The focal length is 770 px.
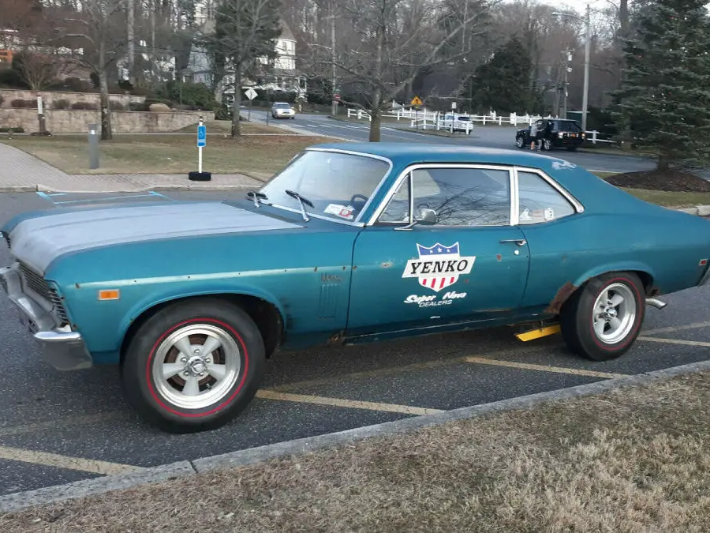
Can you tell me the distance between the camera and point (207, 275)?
13.2 feet

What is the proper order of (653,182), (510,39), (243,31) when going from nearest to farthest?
(653,182) < (243,31) < (510,39)

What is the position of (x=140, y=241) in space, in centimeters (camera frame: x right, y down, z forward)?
(-113, -13, 412)

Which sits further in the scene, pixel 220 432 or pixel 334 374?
pixel 334 374

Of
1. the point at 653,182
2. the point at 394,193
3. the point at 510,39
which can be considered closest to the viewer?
the point at 394,193

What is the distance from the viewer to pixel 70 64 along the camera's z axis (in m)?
39.2

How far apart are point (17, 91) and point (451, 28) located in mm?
22198

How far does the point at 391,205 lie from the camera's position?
4784mm

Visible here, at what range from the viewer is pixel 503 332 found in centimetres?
643

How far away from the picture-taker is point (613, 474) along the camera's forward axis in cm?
363

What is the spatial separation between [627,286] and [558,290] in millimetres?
649

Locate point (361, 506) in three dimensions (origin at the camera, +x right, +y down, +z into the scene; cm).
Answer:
(3, 102, 328)

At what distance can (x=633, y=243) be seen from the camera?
550cm

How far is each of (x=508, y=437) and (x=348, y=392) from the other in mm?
1268

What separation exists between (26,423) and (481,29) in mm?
21824

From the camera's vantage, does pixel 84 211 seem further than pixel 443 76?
No

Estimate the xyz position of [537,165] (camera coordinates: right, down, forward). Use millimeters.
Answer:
(1311, -725, 5478)

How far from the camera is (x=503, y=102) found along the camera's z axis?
68522mm

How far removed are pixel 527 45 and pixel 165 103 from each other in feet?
154

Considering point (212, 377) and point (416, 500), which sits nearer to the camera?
point (416, 500)

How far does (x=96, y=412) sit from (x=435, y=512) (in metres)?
2.21

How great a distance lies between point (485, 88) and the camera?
6892 cm

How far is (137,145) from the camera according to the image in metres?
27.6
